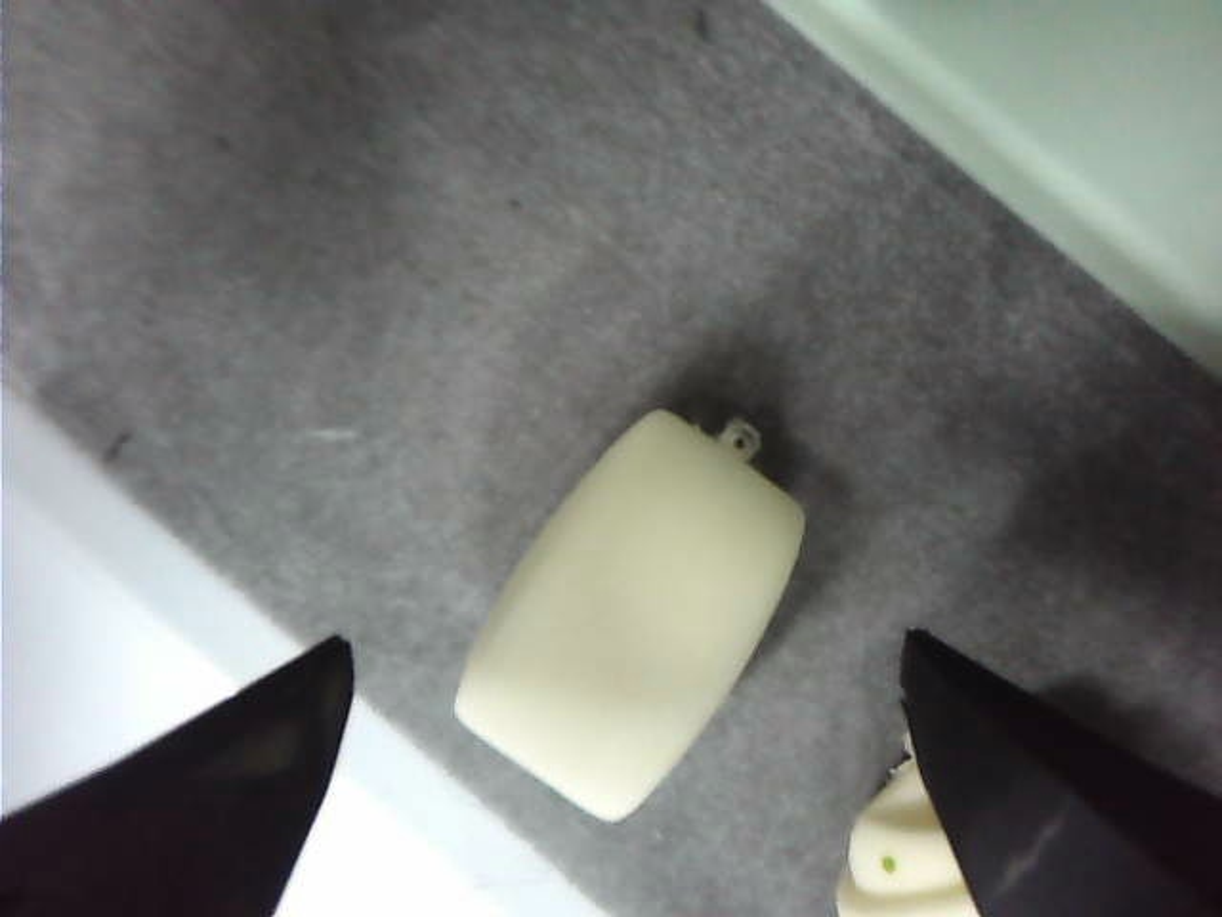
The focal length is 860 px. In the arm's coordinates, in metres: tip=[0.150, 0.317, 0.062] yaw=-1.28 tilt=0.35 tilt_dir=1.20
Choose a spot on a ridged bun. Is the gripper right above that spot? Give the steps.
Ridged bun: pixel (917, 870)
Where the gripper would land: (633, 662)
Gap right in the image ≈ 0.042 m
Gap up in the image ≈ -0.038 m
Image right, in the arm's axes = (cos(yaw), sin(yaw)) = (cos(-1.28), sin(-1.28)) = (0.287, -0.958)
Image up, in the arm's axes = (-sin(yaw), cos(yaw)) = (0.958, 0.287)
Move = gap right × image right + gap up × image up = 0.042 × (0.287, -0.958) + (-0.038) × (0.958, 0.287) = (-0.024, -0.051) m
New position = tip + move = (0.150, 0.317) + (-0.024, -0.051) = (0.126, 0.266) m
Length of the move = √((-0.024)² + (-0.051)²) = 0.056 m
Lined up (within 0.02 m)? 0.056 ≥ 0.02, so no
